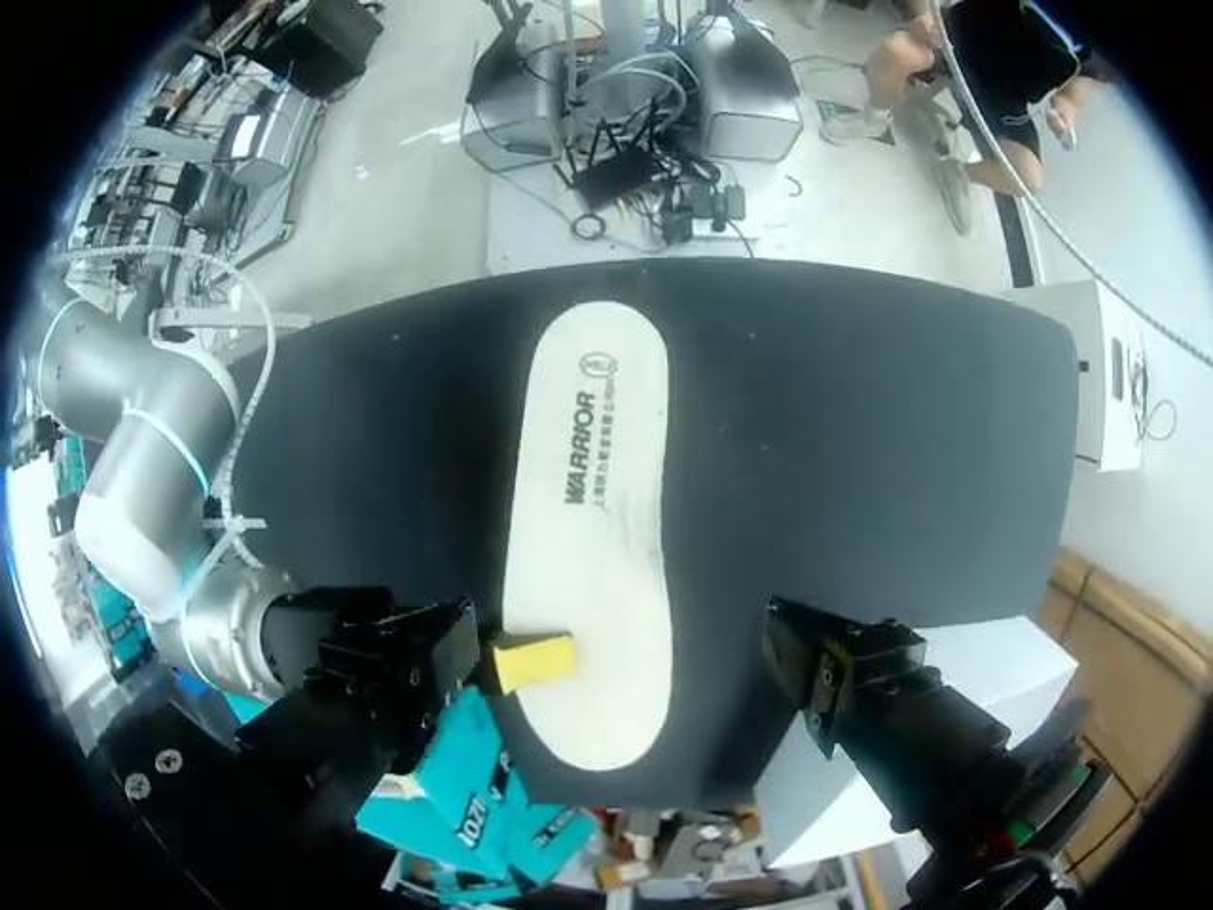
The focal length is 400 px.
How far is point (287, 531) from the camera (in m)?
0.38
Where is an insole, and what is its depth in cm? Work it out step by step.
Location: (582, 560)
Opposite edges: (511, 537), (661, 535)
Apparent size = sqrt((661 - 511)^2 + (537 - 535)^2) = 150 px
Physical size: about 7.0 cm
Distance from the camera = focal length * physical size / apparent size = 400 * 7.0 / 150 = 18.7 cm
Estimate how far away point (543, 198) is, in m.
0.85
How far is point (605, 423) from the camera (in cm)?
18.3
